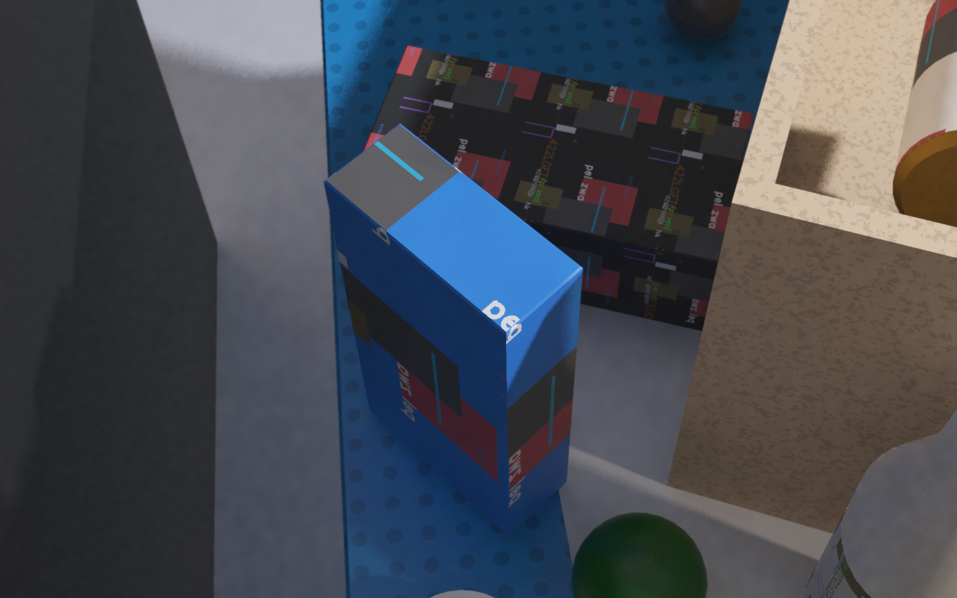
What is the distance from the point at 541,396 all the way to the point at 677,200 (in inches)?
6.00

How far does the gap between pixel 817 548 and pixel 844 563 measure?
0.406 ft

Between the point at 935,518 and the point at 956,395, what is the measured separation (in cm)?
7.0

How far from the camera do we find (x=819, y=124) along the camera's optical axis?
2.377ft

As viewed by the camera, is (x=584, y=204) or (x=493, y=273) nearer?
(x=493, y=273)

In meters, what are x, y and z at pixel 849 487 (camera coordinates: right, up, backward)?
(0.156, -0.079, -0.563)

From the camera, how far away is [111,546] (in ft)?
3.052

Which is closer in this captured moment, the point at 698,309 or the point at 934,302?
the point at 934,302

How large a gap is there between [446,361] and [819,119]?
31.3cm

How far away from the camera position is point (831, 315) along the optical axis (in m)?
0.465

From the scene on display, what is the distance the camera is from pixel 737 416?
544 millimetres

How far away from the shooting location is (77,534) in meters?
0.851

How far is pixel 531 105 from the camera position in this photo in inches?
25.98

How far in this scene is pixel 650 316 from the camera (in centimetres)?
66.2

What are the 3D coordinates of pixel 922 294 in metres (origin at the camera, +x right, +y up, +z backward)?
(0.145, 0.001, -0.439)

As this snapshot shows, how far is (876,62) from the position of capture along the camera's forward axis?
0.747 metres

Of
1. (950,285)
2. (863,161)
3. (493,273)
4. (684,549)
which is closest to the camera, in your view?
(950,285)
